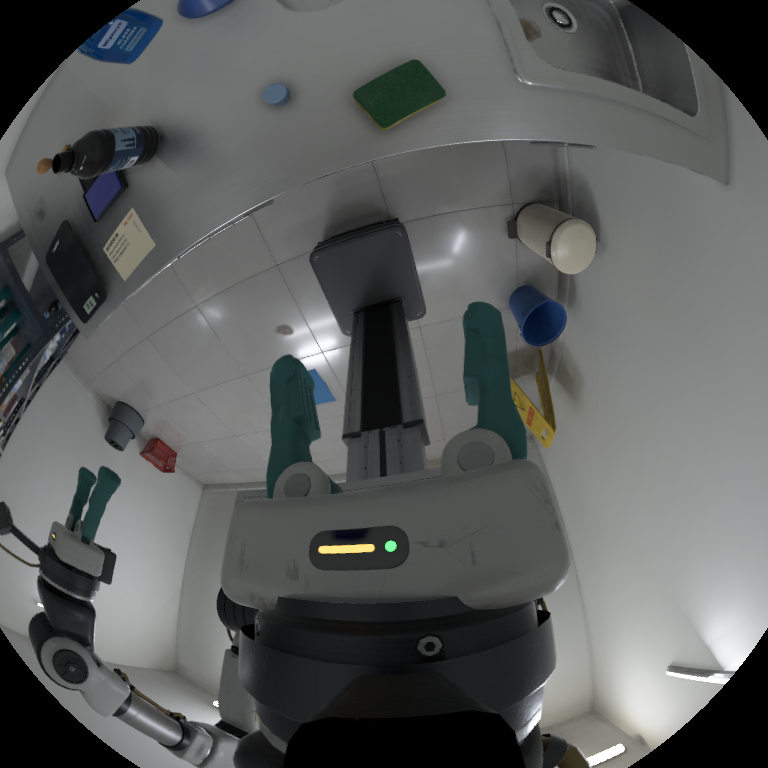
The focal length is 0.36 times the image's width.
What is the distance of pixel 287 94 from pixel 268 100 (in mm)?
24

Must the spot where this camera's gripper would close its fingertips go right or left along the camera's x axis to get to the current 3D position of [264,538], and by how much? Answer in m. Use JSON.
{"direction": "left", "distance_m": 0.024}

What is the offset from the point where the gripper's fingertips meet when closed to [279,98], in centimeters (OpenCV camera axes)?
(-12.6, -32.9, 6.2)

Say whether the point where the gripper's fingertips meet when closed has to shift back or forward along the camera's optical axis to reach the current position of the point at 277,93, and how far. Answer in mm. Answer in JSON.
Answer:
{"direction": "forward", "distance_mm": 56}

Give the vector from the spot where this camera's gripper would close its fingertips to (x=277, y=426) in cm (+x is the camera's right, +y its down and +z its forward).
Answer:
(-3.8, 3.3, -2.7)

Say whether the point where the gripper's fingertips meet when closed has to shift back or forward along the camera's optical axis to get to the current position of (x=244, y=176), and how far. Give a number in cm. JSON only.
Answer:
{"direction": "forward", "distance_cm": 14.6}

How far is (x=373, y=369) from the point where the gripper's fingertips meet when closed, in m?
0.744

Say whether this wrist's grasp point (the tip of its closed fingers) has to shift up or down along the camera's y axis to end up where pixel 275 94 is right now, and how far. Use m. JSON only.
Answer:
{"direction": "up", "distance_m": 0.335}

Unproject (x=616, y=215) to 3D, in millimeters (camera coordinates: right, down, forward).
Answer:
(902, -654, 643)

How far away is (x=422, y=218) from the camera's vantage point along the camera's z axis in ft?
3.601

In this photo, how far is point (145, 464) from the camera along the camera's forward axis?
227.2 cm

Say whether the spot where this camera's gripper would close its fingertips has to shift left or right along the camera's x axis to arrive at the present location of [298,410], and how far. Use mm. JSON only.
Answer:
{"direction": "left", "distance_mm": 30}

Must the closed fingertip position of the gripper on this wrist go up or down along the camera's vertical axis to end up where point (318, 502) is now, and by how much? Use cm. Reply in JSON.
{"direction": "down", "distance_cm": 4.1}

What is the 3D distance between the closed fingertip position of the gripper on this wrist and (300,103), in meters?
0.363

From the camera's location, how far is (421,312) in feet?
3.896

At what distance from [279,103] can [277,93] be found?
0.054ft

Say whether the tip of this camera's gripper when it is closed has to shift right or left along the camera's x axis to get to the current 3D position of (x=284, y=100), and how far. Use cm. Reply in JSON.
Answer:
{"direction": "left", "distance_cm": 12.3}

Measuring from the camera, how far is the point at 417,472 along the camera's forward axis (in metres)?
0.315

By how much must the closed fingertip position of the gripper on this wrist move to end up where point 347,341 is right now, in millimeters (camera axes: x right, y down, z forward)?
(-213, -232, 1464)

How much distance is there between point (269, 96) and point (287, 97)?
0.023 meters
